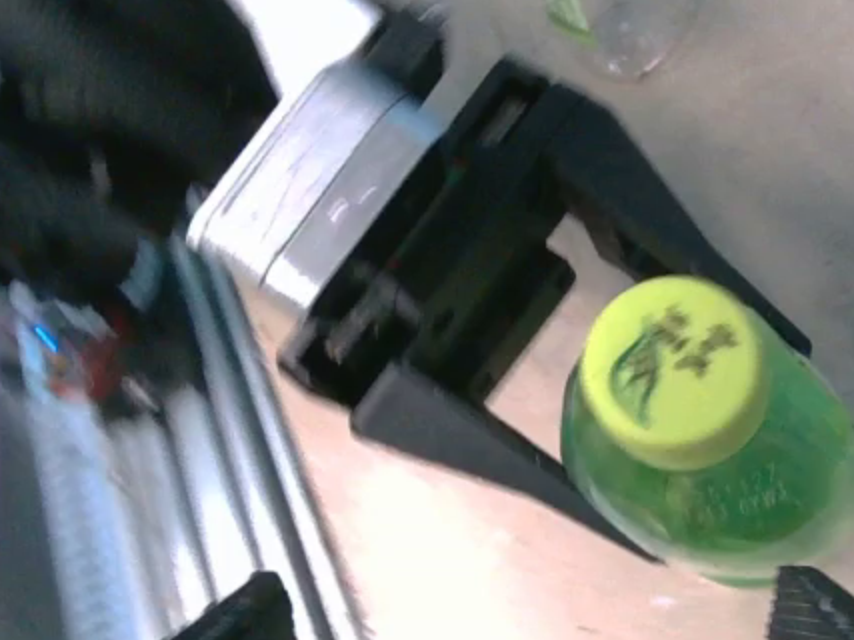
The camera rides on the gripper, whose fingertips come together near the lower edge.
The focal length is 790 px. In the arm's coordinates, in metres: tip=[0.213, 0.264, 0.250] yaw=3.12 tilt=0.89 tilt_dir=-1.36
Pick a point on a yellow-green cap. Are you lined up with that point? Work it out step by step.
Yellow-green cap: at (673, 373)
Going straight down, the gripper lands at: (709, 638)
Error right in the picture: about 0.016 m, after correcting for the viewing angle (in raw pixels, the point is left of the landing spot)
Error up in the picture: about 0.037 m
Picture right, in the arm's axes = (cos(yaw), sin(yaw)) = (cos(3.12), sin(3.12)) = (-1.000, 0.022)
Picture up, in the arm's axes = (-sin(yaw), cos(yaw)) = (-0.022, -1.000)
Move = error right * picture right + error up * picture up = 0.016 * (-1.000, 0.022) + 0.037 * (-0.022, -1.000) = (-0.017, -0.037) m
Target = tip + move = (0.213, 0.264) + (-0.017, -0.037) = (0.196, 0.227) m
Distance to move = sqrt((-0.017)^2 + (-0.037)^2) = 0.041 m
Lined up (within 0.02 m)? 0.041 >= 0.02, so no
